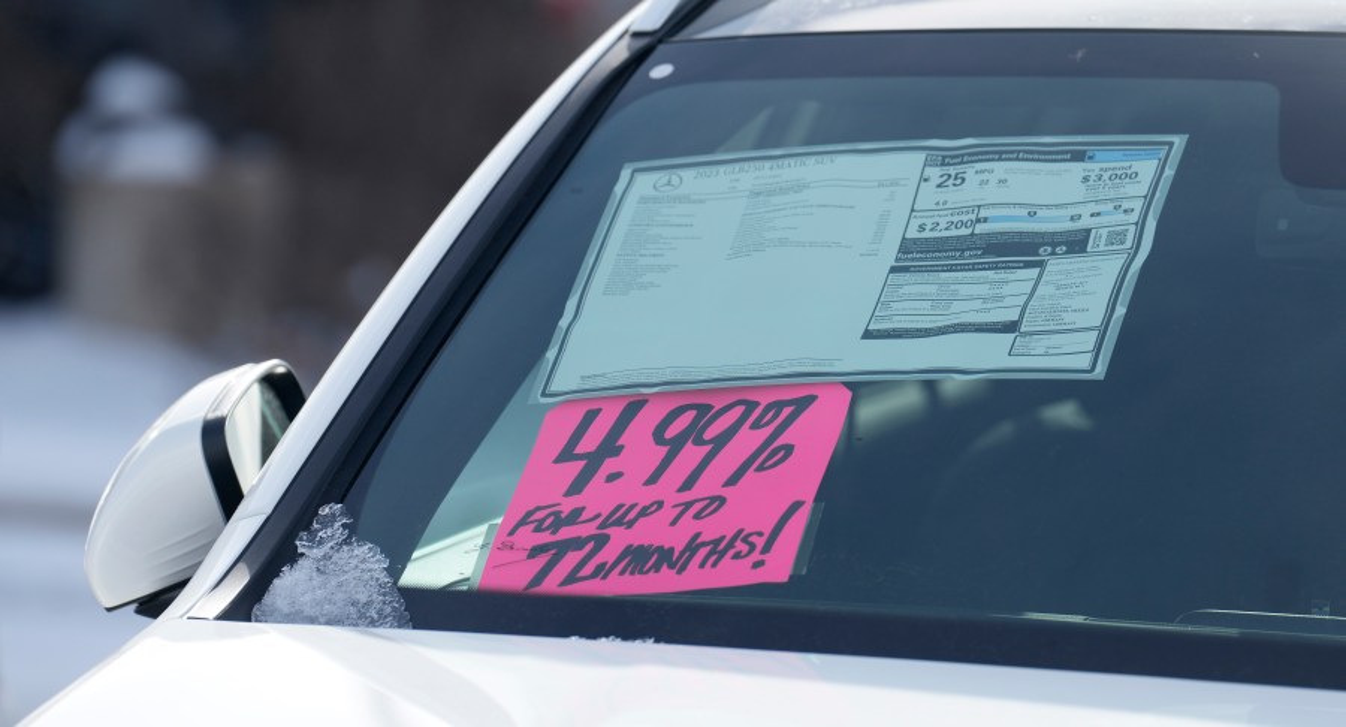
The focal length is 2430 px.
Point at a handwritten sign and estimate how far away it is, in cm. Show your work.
Position in the image: (669, 491)
Edges: (492, 545), (839, 434)
Apparent span = √((839 − 492)² + (545 − 434)²) = 364 px
True span ≈ 24.0 cm
Distance from the camera = focal length × true span / apparent span = 2430 × 24.0 / 364 = 160.2 cm
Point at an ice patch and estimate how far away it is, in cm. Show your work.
Position in the image: (334, 581)
Edges: (275, 576), (395, 585)
Apparent span = √((395 − 275)² + (585 − 576)²) = 120 px
True span ≈ 7.9 cm
Distance from the camera = focal length × true span / apparent span = 2430 × 7.9 / 120 = 160.0 cm
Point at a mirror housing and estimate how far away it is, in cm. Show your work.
Position in the image: (186, 483)
Edges: (99, 600), (278, 361)
Apparent span = √((278 − 99)² + (600 − 361)²) = 299 px
True span ≈ 21.0 cm
Distance from the camera = focal length × true span / apparent span = 2430 × 21.0 / 299 = 170.7 cm
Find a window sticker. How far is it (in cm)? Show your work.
Position in the image: (863, 262)
Edges: (567, 307), (1155, 222)
Apparent span = √((1155 − 567)² + (307 − 222)²) = 594 px
True span ≈ 41.1 cm
Distance from the camera = focal length × true span / apparent span = 2430 × 41.1 / 594 = 168.1 cm
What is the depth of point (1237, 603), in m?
1.544
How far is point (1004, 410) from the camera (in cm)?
164.9
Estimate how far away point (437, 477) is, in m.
1.665
